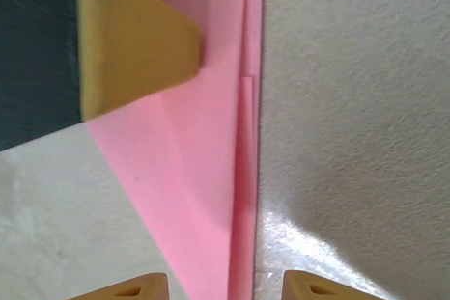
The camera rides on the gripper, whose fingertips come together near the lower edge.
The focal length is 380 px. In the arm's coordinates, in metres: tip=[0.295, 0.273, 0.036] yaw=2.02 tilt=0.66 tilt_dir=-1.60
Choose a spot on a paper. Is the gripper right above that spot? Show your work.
Paper: at (180, 149)
Going straight down, the gripper lands at: (276, 251)
Offset right in the image ≈ -0.038 m
Offset up in the image ≈ 0.028 m
Image right, in the arm's axes = (cos(yaw), sin(yaw)) = (cos(2.02), sin(2.02)) = (-0.434, 0.901)
Image up, in the arm's axes = (-sin(yaw), cos(yaw)) = (-0.901, -0.434)
Move = offset right × image right + offset up × image up = -0.038 × (-0.434, 0.901) + 0.028 × (-0.901, -0.434) = (-0.009, -0.046) m
New position = tip + move = (0.295, 0.273) + (-0.009, -0.046) = (0.286, 0.227) m
Length of the move = √((-0.009)² + (-0.046)²) = 0.047 m
Lined up (within 0.02 m)? 0.047 ≥ 0.02, so no
